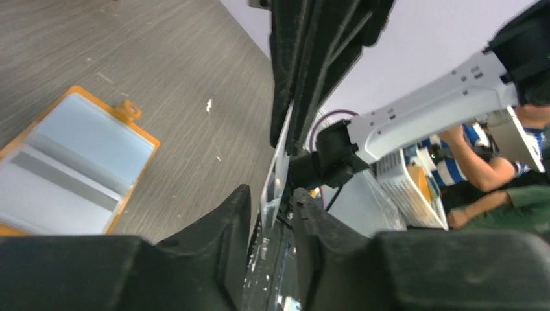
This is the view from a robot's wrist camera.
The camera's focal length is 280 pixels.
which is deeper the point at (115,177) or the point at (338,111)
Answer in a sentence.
The point at (338,111) is the farther one.
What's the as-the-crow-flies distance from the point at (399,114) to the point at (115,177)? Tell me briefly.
roughly 13.6 inches
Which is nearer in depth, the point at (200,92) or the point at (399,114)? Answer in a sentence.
I'd say the point at (399,114).
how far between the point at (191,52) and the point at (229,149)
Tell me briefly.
Roughly 6.9 inches.
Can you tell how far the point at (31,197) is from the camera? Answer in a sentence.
That's 8.5 inches.
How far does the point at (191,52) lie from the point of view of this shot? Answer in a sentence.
It's about 18.0 inches away.
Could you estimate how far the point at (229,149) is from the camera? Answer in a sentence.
I'd say 17.0 inches.
